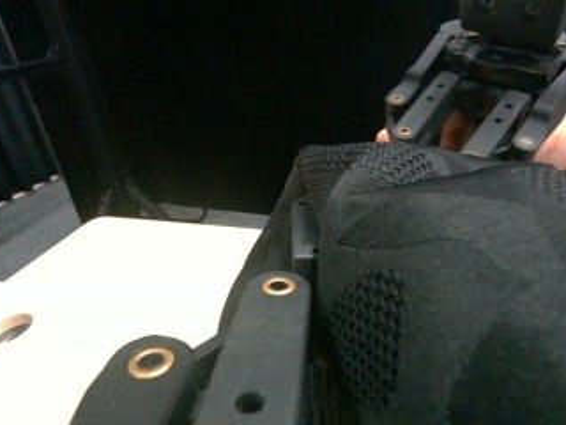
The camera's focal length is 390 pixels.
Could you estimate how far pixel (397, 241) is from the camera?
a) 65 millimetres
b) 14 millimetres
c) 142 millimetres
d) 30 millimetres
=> a)
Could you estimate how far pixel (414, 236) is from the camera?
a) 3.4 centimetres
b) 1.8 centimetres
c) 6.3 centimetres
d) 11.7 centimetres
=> c)
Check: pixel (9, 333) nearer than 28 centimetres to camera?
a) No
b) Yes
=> a)
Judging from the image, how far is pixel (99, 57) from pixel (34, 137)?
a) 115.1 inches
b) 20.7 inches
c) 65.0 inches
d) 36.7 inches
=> c)
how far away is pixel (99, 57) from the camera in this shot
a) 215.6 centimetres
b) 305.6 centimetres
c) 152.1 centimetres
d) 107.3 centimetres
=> d)
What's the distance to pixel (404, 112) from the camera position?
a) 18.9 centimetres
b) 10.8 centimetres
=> a)
